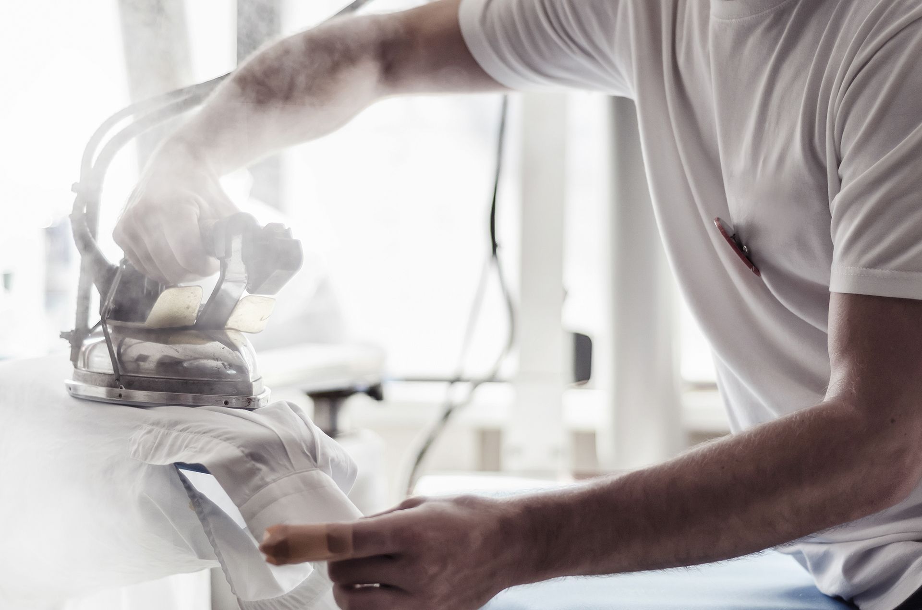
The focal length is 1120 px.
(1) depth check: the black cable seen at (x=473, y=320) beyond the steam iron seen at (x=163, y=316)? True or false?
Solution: true
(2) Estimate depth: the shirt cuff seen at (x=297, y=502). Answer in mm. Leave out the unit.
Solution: 910
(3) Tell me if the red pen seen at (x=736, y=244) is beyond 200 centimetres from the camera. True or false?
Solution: false
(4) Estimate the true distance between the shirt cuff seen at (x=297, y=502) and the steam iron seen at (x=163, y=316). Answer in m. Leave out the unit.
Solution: 0.207
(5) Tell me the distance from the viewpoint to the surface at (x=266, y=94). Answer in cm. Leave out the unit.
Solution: 104.9
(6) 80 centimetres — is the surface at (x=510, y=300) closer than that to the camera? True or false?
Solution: false
